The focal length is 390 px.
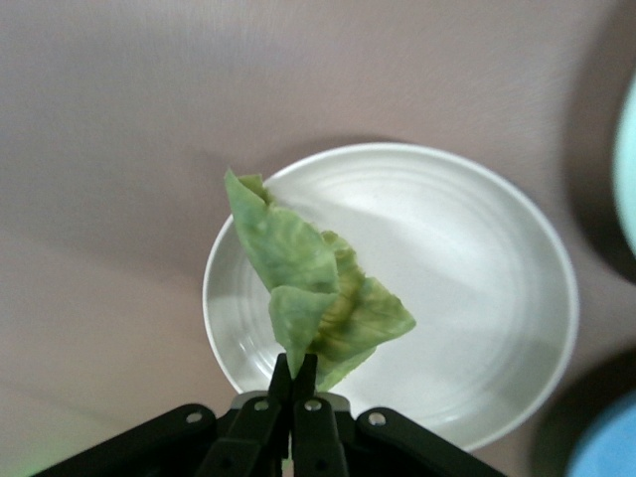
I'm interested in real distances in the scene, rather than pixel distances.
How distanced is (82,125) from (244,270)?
12.5cm

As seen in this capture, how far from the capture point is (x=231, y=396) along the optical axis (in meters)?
0.27

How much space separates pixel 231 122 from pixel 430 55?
105 mm

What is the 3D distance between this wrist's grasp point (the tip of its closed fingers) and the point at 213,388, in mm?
134

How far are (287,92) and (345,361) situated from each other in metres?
0.13

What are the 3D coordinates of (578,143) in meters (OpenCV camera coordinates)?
(0.121, -0.047, 0.180)

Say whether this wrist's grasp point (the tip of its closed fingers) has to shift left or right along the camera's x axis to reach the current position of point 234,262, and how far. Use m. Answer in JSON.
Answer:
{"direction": "left", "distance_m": 0.038}

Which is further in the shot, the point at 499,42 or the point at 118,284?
the point at 118,284

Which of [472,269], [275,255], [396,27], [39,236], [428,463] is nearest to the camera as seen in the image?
[428,463]

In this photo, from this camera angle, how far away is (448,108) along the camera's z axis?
0.604 ft

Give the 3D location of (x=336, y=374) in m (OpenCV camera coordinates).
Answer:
(0.006, 0.056, 0.163)

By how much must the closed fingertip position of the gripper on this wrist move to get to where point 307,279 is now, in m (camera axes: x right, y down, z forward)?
(0.005, -0.048, -0.011)

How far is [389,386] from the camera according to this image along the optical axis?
0.24 m

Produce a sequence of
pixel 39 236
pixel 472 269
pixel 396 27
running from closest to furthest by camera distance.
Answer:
pixel 396 27
pixel 472 269
pixel 39 236

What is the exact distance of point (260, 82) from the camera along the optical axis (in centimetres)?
19.4

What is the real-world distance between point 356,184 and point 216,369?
16.6 cm

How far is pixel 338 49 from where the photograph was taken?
183 millimetres

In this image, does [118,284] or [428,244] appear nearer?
[428,244]

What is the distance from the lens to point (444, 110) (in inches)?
7.27

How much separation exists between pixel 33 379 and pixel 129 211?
18.2 cm

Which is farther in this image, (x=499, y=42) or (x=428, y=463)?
(x=499, y=42)

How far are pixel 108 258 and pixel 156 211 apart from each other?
0.05m

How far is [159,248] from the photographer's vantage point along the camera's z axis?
0.786 feet

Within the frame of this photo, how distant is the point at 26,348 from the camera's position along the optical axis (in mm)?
290

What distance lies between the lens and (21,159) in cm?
23.3

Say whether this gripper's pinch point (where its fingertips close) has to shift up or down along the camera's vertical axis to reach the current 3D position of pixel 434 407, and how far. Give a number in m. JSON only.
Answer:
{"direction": "down", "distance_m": 0.039}

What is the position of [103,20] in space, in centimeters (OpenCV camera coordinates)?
(-11.2, -11.4, 19.6)
